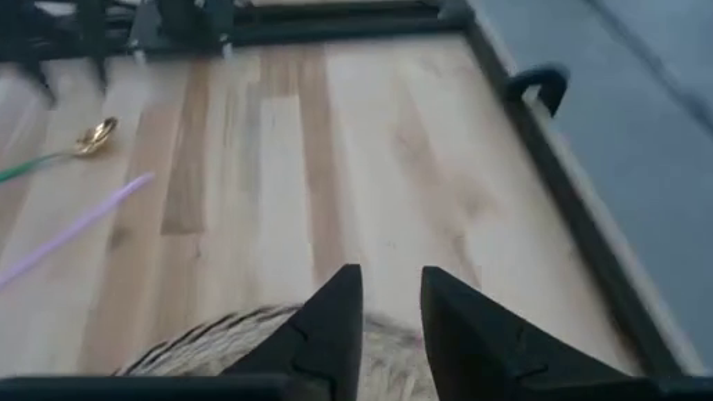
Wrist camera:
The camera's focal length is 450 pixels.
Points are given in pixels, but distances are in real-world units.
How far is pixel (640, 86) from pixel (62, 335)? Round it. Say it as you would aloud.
two hundred thirty-one centimetres
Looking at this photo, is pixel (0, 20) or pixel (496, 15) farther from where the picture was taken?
pixel (496, 15)
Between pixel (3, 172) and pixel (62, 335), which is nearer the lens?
pixel (62, 335)
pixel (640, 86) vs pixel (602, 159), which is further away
pixel (640, 86)
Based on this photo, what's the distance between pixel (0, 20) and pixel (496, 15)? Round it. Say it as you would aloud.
two hundred fifty-three centimetres
